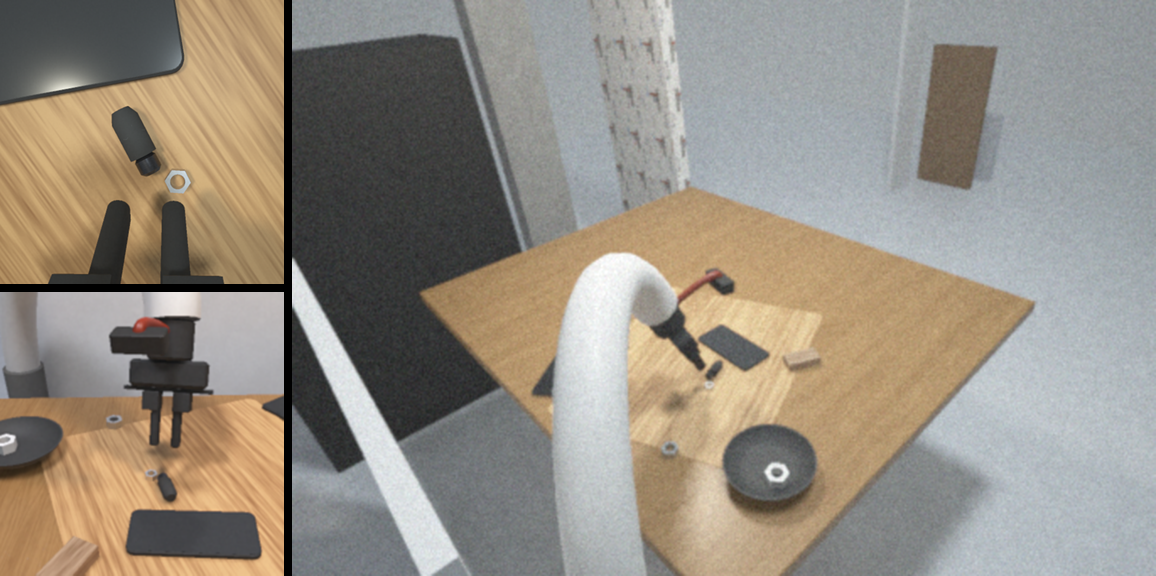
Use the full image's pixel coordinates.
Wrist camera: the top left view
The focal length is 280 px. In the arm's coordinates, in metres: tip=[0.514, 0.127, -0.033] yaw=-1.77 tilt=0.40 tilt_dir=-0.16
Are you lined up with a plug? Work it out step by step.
Plug: at (135, 140)
Going straight down, the gripper lands at: (152, 190)
Gap right in the picture ≈ -0.011 m
Gap up in the picture ≈ 0.038 m
Picture right, in the arm's axes = (cos(yaw), sin(yaw)) = (cos(-1.77), sin(-1.77)) = (-0.198, -0.980)
Picture up, in the arm's axes = (-sin(yaw), cos(yaw)) = (0.980, -0.198)
Move = gap right × picture right + gap up × picture up = -0.011 × (-0.198, -0.980) + 0.038 × (0.980, -0.198) = (0.039, 0.003) m
Goal = tip + move = (0.514, 0.127) + (0.039, 0.003) = (0.553, 0.130) m
Length of the move = √(0.039² + 0.003²) = 0.039 m
Lined up (within 0.02 m)? 0.039 ≥ 0.02, so no
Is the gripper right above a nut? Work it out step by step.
Nut: at (181, 187)
Going straight down, the gripper lands at: (152, 190)
Gap right in the picture ≈ 0.021 m
Gap up in the picture ≈ 0.003 m
Picture right, in the arm's axes = (cos(yaw), sin(yaw)) = (cos(-1.77), sin(-1.77)) = (-0.198, -0.980)
Picture up, in the arm's axes = (-sin(yaw), cos(yaw)) = (0.980, -0.198)
Move = gap right × picture right + gap up × picture up = 0.021 × (-0.198, -0.980) + 0.003 × (0.980, -0.198) = (-0.001, -0.021) m
Goal = tip + move = (0.514, 0.127) + (-0.001, -0.021) = (0.513, 0.106) m
Length of the move = √((-0.001)² + (-0.021)²) = 0.021 m
Lined up (within 0.02 m)? 0.021 ≥ 0.02, so no
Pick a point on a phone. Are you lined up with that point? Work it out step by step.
Phone: at (69, 46)
Going straight down, the gripper lands at: (152, 190)
Gap right in the picture ≈ -0.057 m
Gap up in the picture ≈ 0.102 m
Picture right, in the arm's axes = (cos(yaw), sin(yaw)) = (cos(-1.77), sin(-1.77)) = (-0.198, -0.980)
Picture up, in the arm's axes = (-sin(yaw), cos(yaw)) = (0.980, -0.198)
Move = gap right × picture right + gap up × picture up = -0.057 × (-0.198, -0.980) + 0.102 × (0.980, -0.198) = (0.111, 0.036) m
Goal = tip + move = (0.514, 0.127) + (0.111, 0.036) = (0.625, 0.163) m
Length of the move = √(0.111² + 0.036²) = 0.117 m
Lined up (within 0.02 m)? 0.117 ≥ 0.02, so no
